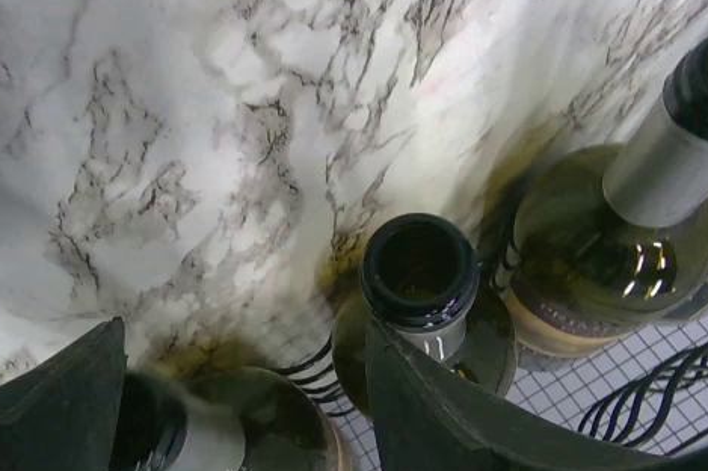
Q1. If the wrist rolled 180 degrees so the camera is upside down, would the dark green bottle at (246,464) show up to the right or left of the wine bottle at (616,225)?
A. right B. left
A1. A.

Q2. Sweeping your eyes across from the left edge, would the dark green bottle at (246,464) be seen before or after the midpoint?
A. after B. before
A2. B.

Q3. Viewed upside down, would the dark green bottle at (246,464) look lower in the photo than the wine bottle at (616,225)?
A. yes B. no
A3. B.

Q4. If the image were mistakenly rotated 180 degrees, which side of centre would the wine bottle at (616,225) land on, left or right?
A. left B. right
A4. A.

